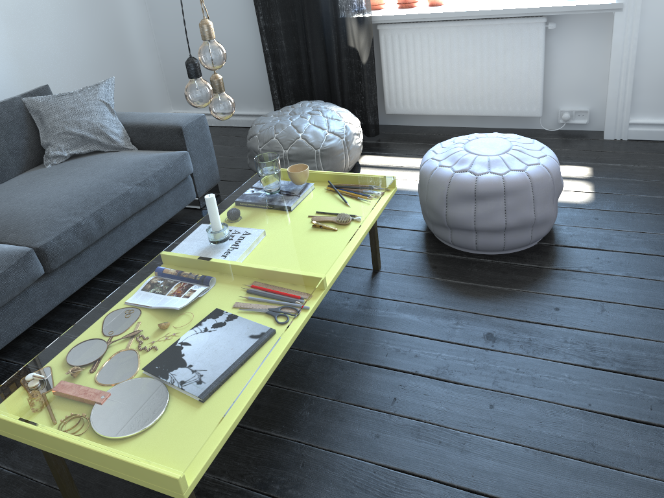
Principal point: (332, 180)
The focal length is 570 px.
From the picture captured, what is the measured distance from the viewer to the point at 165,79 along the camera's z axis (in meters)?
4.44

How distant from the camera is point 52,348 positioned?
11.3 metres

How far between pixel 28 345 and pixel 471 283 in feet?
5.66

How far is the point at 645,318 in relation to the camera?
1.92 meters

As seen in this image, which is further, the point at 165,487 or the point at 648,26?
the point at 648,26

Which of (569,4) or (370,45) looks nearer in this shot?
(569,4)

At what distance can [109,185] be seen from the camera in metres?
2.55

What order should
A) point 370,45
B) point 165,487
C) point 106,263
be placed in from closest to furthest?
point 165,487 → point 106,263 → point 370,45

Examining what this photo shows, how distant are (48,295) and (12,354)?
0.24m

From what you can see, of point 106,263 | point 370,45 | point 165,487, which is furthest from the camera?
point 370,45

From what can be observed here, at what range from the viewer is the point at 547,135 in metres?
3.46

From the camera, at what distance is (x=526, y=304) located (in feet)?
6.77

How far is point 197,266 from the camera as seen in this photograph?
11701 millimetres

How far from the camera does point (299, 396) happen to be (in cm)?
179

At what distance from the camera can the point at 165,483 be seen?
1.13 m

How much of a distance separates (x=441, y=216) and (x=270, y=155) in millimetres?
748

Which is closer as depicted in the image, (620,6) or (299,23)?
(620,6)

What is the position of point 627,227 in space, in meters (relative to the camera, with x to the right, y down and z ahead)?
(1.26, 0.20, 2.44)

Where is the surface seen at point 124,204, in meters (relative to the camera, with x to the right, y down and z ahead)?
(-0.91, 0.10, 2.50)

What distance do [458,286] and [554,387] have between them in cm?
57

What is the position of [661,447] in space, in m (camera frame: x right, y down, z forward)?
(0.86, 0.69, 1.49)

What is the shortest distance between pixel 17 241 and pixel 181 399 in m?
9.15

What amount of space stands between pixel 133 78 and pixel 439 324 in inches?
120
